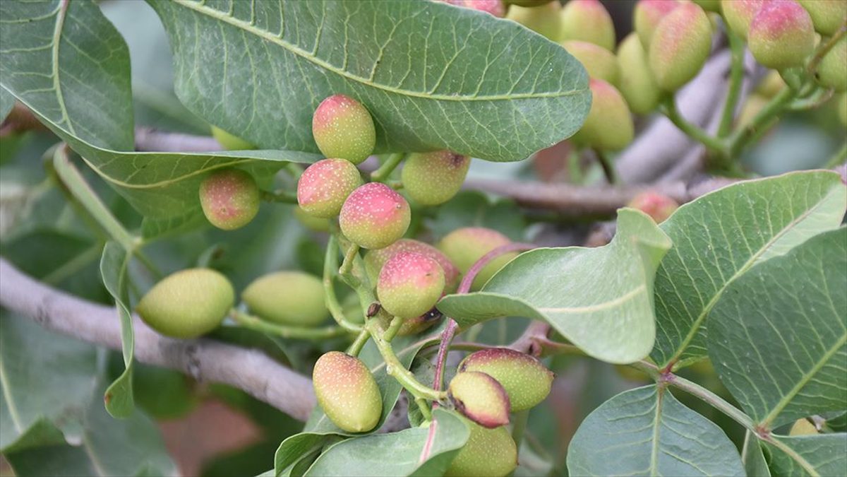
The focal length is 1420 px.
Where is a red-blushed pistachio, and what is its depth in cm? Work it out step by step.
Location: (415, 247)
Edge pixels: (365, 254), (458, 269)
Size in pixels = sqrt((458 - 365)^2 + (269 - 254)^2) = 94 px
Actual size: about 1.9 cm
Distance from the camera = focal length * actual size / size in pixels = 1420 * 1.9 / 94 = 28.7 cm
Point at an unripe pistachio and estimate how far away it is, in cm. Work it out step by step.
Location: (187, 303)
Edge pixels: (139, 315), (232, 290)
Size in pixels = sqrt((232 - 139)^2 + (315 - 290)^2) = 96 px
Actual size: about 2.1 cm
Distance from the camera = focal length * actual size / size in pixels = 1420 * 2.1 / 96 = 31.1 cm
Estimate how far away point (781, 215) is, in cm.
24.9
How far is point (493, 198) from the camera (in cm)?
39.1
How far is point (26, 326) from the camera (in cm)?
36.0
